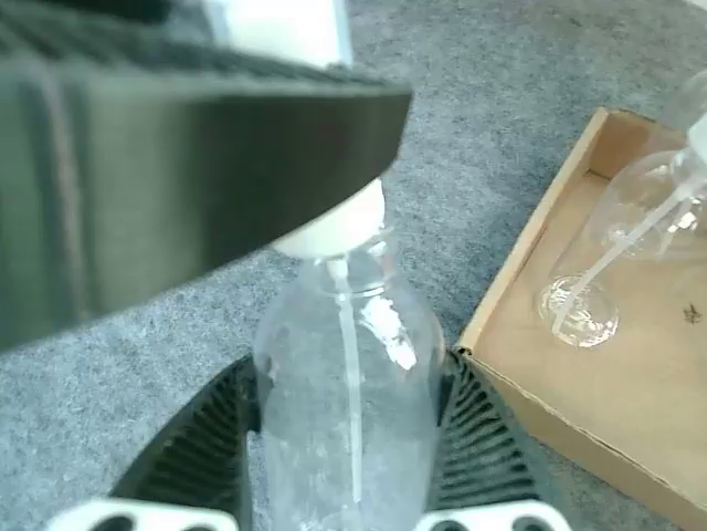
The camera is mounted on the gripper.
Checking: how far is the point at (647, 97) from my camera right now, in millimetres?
That's 325 mm.
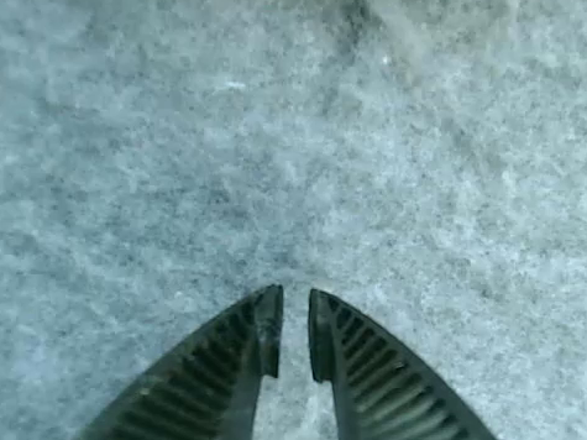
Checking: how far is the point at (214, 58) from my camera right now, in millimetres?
That's 132 mm.
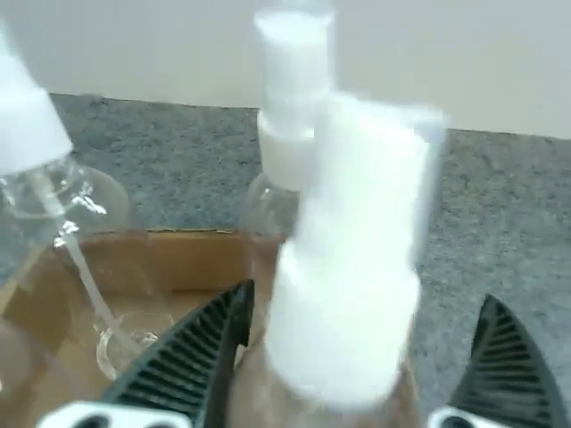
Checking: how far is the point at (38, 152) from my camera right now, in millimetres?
That's 104 mm.
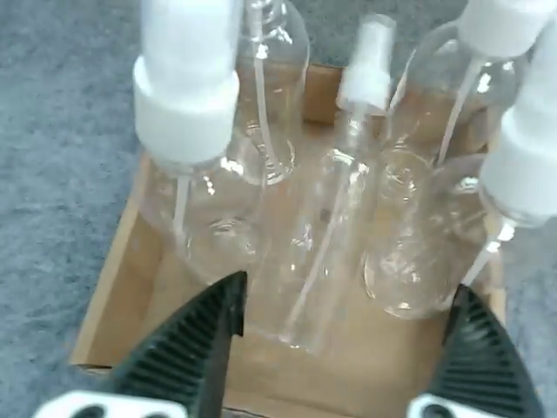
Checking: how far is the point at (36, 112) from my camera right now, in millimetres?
That's 227 mm.
